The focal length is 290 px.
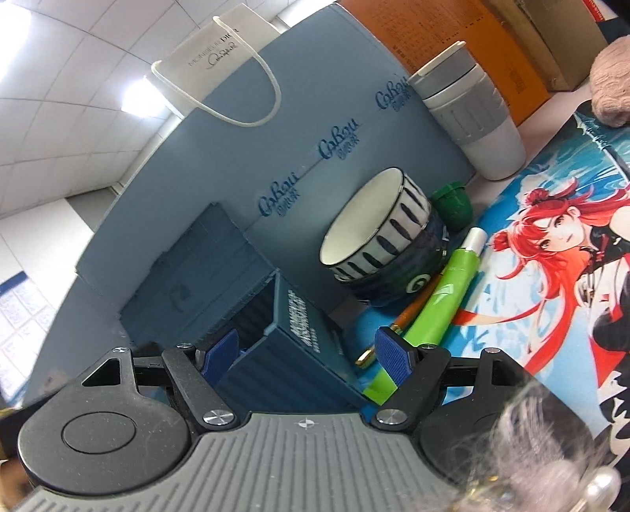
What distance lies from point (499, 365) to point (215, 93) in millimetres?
324

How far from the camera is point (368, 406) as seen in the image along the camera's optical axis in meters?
0.192

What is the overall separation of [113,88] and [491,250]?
10.300 ft

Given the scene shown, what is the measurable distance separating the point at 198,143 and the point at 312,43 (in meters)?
0.167

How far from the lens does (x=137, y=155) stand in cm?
370.1

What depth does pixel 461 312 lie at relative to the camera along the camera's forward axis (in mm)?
190

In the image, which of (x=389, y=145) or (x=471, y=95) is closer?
(x=471, y=95)

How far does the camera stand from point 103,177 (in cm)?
327.2

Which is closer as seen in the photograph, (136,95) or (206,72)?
(206,72)

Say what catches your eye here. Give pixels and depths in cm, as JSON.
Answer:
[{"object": "green tube", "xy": [445, 292], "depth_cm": 19.6}, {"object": "striped bowl", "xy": [378, 244], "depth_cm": 21.0}, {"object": "green cap", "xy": [453, 205], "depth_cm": 24.9}, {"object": "thin brown brush", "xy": [410, 315], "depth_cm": 22.3}, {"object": "tumbler", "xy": [473, 106], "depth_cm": 21.9}, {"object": "box", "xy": [303, 343], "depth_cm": 18.2}]

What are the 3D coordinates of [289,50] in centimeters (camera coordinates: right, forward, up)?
(-1.5, 25.7, 22.8)

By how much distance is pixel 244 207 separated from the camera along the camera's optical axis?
11.78 inches

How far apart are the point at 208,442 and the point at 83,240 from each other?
3687 mm

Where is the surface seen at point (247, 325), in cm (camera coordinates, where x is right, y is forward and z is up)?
(-5.5, 28.3, -6.3)

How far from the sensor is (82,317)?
34.2cm

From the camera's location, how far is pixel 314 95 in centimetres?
27.3

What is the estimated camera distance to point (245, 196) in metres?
0.296

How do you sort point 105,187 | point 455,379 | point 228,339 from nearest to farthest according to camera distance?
point 455,379 → point 228,339 → point 105,187
